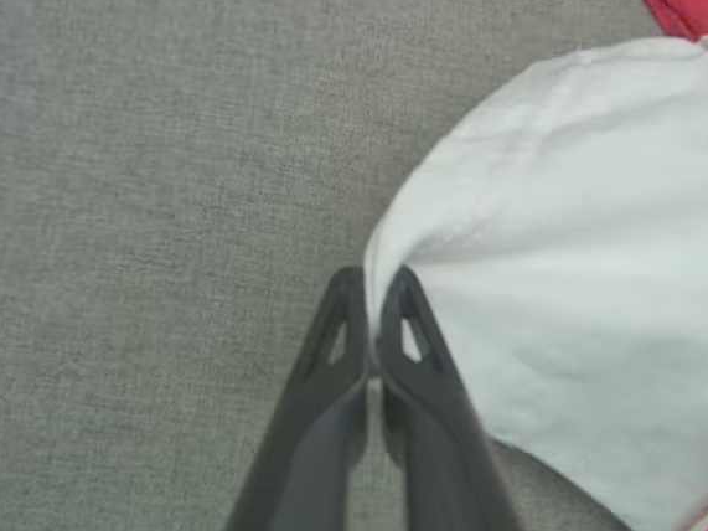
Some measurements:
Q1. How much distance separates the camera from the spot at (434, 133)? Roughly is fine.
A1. 18cm

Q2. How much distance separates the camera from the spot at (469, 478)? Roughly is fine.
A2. 7cm

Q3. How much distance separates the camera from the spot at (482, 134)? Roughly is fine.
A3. 14cm

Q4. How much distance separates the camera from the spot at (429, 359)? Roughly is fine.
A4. 9cm

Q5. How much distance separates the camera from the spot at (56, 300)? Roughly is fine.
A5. 15cm

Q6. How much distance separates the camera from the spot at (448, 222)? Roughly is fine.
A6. 13cm

